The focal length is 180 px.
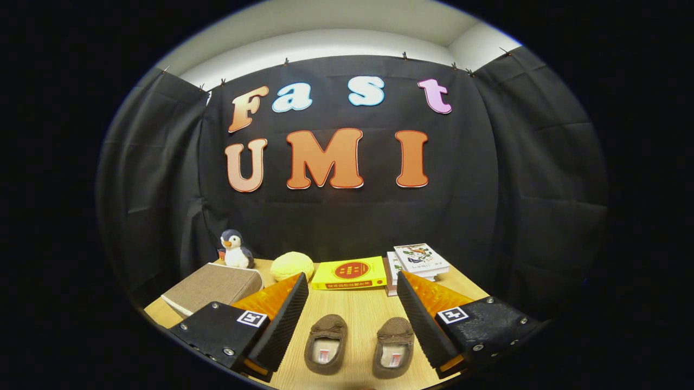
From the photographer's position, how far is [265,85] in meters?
0.782

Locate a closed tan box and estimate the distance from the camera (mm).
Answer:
[214,287], 283 mm

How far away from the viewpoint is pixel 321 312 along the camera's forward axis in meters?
0.430

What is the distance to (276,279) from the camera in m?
0.548

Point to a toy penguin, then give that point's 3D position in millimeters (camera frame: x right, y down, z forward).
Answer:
[235,248], at (-493, 227, 613)

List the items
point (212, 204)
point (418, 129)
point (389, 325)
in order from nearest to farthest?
point (389, 325) < point (418, 129) < point (212, 204)

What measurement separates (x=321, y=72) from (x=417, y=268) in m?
1.191

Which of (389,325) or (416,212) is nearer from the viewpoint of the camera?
(389,325)

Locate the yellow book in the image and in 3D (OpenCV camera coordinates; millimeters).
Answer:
(349,273), at (-9, 293, 593)

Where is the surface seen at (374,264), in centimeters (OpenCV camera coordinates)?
(8.3, 27.2, 63.5)

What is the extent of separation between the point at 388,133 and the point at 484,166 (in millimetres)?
569

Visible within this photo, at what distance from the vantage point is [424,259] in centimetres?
59.1

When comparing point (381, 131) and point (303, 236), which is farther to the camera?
point (303, 236)

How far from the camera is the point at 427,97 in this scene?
2.411 ft

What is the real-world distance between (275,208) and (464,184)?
0.993 metres

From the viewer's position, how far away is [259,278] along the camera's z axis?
0.388 m

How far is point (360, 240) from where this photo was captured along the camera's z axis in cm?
84.9

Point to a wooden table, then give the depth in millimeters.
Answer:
(358, 309), 451 millimeters

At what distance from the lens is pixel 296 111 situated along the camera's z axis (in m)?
0.780

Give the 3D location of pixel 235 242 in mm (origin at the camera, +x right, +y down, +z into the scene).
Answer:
(-490, 193, 611)

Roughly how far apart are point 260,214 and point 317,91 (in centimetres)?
82.2

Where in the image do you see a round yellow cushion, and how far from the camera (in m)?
(291, 265), 0.565 m
